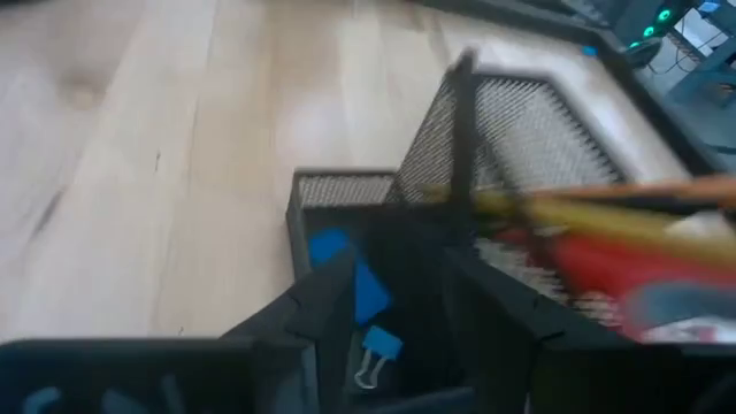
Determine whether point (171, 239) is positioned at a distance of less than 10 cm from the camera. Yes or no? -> No.
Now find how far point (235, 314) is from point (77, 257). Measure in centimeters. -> 7.1 cm.
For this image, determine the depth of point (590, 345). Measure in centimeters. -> 5.4 cm.
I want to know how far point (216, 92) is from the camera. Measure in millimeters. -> 236 mm.
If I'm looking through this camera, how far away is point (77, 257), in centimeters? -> 15.7 cm.
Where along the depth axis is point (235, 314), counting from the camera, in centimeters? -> 16.2 cm.
